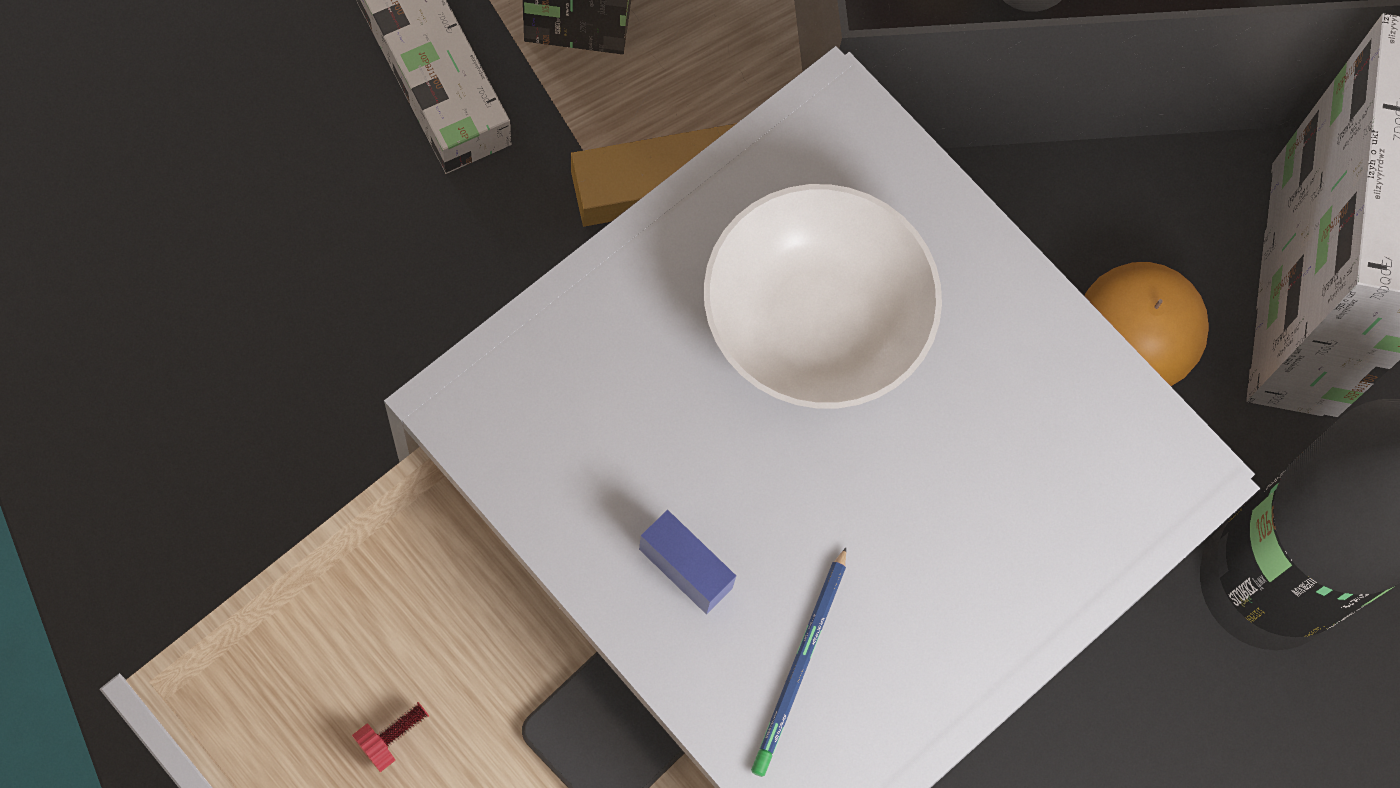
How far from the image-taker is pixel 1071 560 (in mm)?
1145

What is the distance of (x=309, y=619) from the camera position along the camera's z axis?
1.19 metres

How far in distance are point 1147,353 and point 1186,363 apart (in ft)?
0.10

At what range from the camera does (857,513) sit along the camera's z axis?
3.761ft

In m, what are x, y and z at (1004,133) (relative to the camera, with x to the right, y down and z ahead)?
(0.196, -0.168, 1.477)

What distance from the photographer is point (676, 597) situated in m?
1.13

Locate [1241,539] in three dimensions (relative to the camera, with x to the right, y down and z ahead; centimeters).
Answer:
(31.3, 8.4, 132.5)

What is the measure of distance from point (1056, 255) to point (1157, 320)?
11.0 centimetres

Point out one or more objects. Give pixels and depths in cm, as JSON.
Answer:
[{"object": "block", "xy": [687, 561], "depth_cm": 110.5}, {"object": "pencil", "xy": [799, 666], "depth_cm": 111.4}]

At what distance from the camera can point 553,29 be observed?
1474 millimetres

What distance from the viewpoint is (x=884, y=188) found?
3.940ft

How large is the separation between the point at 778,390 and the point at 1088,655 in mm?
361

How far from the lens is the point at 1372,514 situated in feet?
3.83

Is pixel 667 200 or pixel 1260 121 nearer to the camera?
pixel 667 200

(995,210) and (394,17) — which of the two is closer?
(995,210)

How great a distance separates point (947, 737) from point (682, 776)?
14.8 centimetres

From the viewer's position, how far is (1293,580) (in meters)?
1.27
